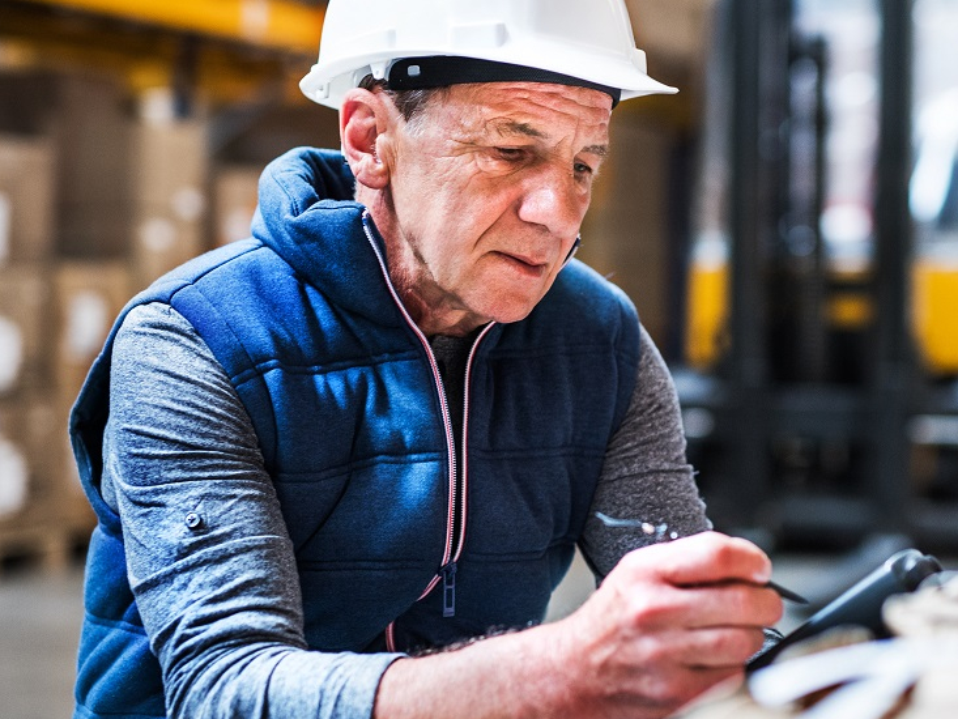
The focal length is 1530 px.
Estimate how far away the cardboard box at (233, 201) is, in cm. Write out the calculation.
Edges: (237, 165), (227, 244)
Physical span ≈ 37.8 cm
Span in the image = √((237 − 227)² + (244 − 165)²) = 80 px
Depth = focal length × physical span / span in the image = 1530 × 37.8 / 80 = 722.9 cm
